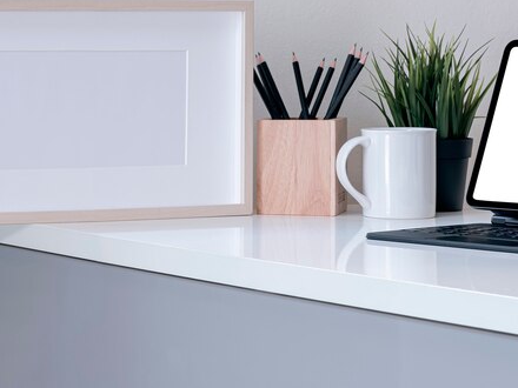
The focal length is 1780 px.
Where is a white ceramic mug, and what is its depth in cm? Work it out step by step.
Location: (393, 172)
Endpoints: (362, 129), (431, 216)
Apparent size = √((431 - 362)² + (216 - 129)²) = 111 px
True size ≈ 11.9 cm
Depth = focal length · true size / apparent size = 1780 · 11.9 / 111 = 190.8 cm
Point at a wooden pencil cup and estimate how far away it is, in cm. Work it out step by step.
Location: (299, 167)
Endpoints: (294, 214), (303, 120)
Apparent size = √((303 - 294)² + (214 - 120)²) = 94 px
True size ≈ 10.3 cm
Depth = focal length · true size / apparent size = 1780 · 10.3 / 94 = 195.0 cm
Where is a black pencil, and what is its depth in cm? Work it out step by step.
Location: (299, 87)
Endpoints: (293, 52), (305, 116)
Apparent size = √((305 - 293)² + (116 - 52)²) = 65 px
True size ≈ 7.3 cm
Depth = focal length · true size / apparent size = 1780 · 7.3 / 65 = 199.9 cm
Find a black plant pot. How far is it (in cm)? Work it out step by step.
Location: (452, 173)
Endpoints: (447, 211), (456, 139)
Apparent size = √((456 - 447)² + (211 - 139)²) = 73 px
True size ≈ 8.0 cm
Depth = focal length · true size / apparent size = 1780 · 8.0 / 73 = 195.1 cm
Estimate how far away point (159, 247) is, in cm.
167.5
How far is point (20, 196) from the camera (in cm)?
184.3
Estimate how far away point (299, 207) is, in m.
1.94
